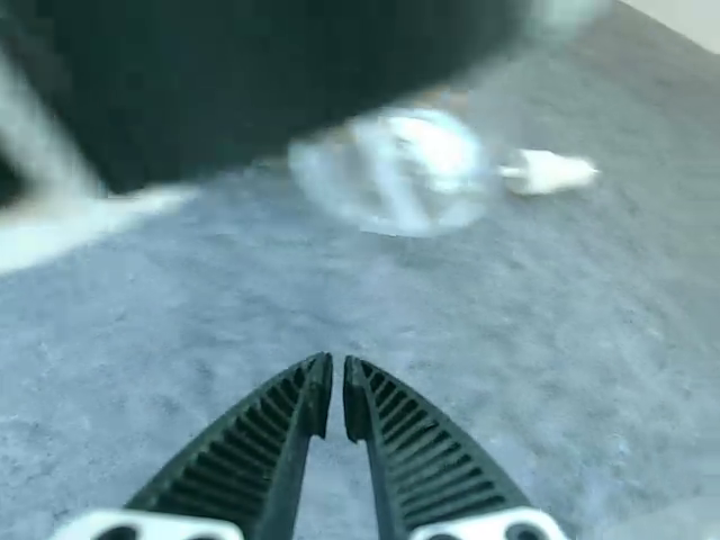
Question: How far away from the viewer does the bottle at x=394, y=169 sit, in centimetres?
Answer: 27.0 centimetres.

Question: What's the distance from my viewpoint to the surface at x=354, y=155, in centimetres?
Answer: 27.1 centimetres.

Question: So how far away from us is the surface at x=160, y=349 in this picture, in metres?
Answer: 0.204 metres.

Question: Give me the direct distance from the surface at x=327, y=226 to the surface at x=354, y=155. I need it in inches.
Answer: 1.9 inches.

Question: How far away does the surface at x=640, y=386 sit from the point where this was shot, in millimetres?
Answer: 223 millimetres.

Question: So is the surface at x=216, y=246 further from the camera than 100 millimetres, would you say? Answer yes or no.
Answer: Yes.

